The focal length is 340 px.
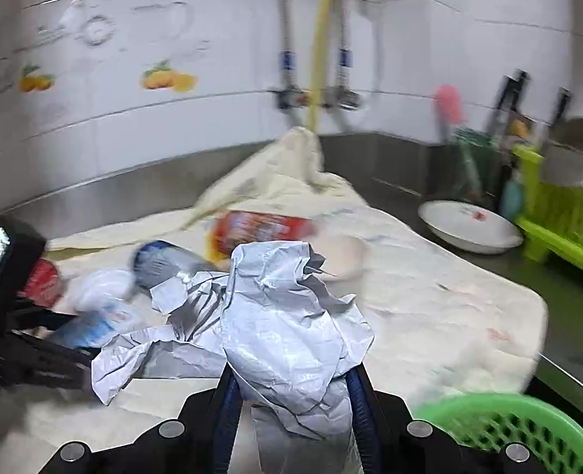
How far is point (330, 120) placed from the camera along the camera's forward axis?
76.1cm

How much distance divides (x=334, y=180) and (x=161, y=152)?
34.1cm

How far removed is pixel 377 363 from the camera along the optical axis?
0.284 metres

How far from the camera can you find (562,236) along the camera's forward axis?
410 millimetres

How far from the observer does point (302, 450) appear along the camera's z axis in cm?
10.5

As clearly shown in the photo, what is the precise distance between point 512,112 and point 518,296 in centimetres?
59.0

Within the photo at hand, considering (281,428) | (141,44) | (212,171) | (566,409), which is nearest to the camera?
(281,428)

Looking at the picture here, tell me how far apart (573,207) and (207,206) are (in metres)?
0.614

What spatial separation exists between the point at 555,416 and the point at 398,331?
0.210m

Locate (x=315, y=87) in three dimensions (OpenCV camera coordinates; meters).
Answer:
(0.051, -0.326, 0.684)

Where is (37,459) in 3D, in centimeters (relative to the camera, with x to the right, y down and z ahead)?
(-21.5, 17.5, 17.3)

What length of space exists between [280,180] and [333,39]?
13.54 inches

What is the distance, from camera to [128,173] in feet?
1.798

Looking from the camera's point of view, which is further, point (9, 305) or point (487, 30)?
point (487, 30)

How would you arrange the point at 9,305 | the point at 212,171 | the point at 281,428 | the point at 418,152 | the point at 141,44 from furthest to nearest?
the point at 418,152, the point at 212,171, the point at 141,44, the point at 9,305, the point at 281,428

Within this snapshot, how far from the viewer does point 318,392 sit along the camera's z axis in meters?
0.106

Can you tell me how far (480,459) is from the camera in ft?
0.196

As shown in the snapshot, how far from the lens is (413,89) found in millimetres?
697

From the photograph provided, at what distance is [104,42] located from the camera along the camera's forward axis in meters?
0.452

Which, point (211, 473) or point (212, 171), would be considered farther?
point (212, 171)

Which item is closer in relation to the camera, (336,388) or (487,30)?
(336,388)

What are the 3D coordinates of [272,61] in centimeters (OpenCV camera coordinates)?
(-3.9, -36.6, 63.4)

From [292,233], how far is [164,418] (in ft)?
0.707
